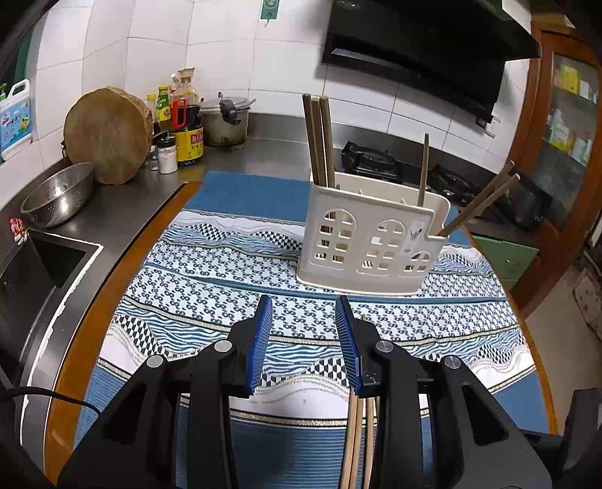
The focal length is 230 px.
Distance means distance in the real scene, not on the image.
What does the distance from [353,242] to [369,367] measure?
0.21 metres

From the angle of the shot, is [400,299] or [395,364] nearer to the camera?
[395,364]

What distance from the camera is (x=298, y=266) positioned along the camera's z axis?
32.3cm

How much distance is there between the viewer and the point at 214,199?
18.31 inches

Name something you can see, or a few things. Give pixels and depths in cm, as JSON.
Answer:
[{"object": "utensil holder", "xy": [369, 241], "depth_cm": 26.5}]

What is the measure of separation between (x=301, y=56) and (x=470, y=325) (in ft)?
3.51

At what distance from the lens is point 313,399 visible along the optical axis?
0.659ft

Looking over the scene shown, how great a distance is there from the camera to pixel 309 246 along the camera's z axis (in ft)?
0.93

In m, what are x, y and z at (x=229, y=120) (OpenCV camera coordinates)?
(-0.246, -0.406, 0.666)

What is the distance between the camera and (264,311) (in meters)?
0.11

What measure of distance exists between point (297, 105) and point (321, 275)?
2.890 feet

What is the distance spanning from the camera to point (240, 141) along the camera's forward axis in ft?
2.75

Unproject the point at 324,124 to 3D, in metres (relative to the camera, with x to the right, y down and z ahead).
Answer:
(0.018, -0.102, 0.179)

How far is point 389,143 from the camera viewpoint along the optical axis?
37.98 inches

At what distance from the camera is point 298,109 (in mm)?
908

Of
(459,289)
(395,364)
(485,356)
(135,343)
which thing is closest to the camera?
(395,364)

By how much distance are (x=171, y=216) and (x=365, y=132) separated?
88.3 centimetres
